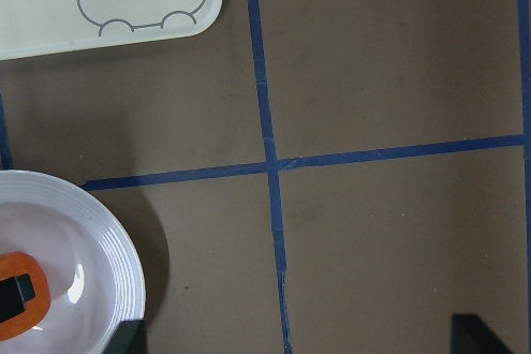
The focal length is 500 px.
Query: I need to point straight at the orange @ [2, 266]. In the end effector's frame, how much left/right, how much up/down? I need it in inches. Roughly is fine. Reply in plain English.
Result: The alignment correction needed for the orange @ [2, 266] in the tool frame is 9 in to the left and 3 in down.
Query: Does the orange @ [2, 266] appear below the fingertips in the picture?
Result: No.
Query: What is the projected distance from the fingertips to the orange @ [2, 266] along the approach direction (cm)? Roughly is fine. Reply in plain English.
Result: Counting only the direction the gripper points, the orange @ [2, 266] is ahead of the jaw tips by 26 cm.
